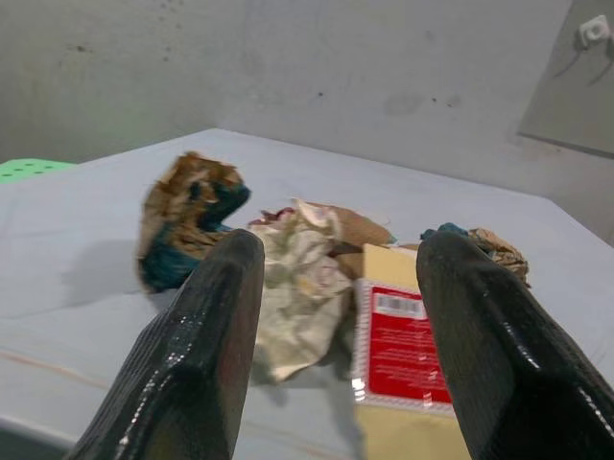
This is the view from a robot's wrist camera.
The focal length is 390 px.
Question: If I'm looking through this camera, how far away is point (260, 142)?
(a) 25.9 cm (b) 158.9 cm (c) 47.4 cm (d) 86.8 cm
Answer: (d)

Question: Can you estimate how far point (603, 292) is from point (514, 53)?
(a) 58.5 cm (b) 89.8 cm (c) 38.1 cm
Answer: (a)

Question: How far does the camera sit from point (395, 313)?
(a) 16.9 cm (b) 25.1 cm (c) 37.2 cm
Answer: (b)

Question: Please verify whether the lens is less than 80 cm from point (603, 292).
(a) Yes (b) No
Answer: (a)

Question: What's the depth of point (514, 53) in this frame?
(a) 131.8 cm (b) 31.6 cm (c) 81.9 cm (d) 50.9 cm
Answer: (c)

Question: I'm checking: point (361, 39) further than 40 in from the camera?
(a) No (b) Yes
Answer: (a)

